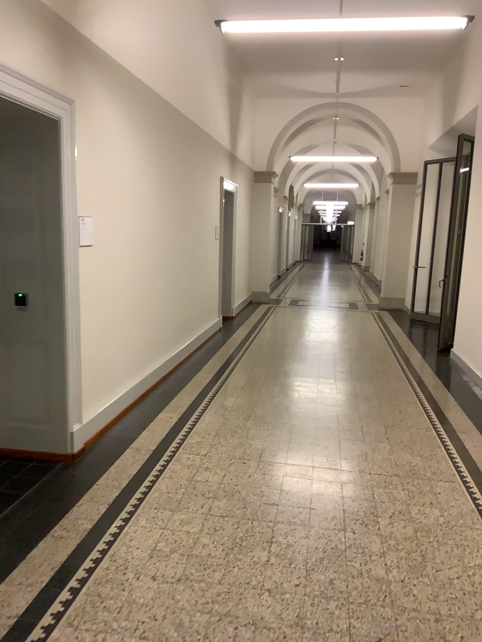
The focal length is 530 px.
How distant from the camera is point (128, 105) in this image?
4.65 meters

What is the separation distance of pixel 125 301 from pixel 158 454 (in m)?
1.45

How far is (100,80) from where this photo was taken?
4074 mm

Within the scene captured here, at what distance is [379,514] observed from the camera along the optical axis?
127 inches

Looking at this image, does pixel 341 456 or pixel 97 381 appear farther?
pixel 97 381

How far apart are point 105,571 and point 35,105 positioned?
8.55 feet

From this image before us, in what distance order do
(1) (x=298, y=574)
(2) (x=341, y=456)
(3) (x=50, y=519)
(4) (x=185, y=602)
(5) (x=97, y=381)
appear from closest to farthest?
(4) (x=185, y=602)
(1) (x=298, y=574)
(3) (x=50, y=519)
(2) (x=341, y=456)
(5) (x=97, y=381)

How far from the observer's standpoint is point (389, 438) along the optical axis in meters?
4.37

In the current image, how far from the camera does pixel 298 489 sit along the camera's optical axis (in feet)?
11.5

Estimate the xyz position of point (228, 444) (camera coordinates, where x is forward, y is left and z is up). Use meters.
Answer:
(4.18, 0.09, -1.02)

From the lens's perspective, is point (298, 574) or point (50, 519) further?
point (50, 519)

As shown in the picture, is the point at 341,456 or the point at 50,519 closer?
the point at 50,519

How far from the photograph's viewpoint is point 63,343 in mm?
3691

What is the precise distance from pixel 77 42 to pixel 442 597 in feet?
13.1

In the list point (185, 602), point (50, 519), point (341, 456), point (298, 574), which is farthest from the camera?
point (341, 456)

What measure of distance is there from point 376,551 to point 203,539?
3.04 ft

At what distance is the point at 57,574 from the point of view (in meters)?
2.54

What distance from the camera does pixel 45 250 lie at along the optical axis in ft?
11.9

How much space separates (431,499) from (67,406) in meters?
2.54

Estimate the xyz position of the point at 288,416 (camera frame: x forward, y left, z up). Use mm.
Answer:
(4824, -441, -928)

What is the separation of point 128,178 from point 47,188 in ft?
3.88

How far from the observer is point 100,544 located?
2.81m

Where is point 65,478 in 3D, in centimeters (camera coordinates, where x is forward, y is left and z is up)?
(351, 115, -109)
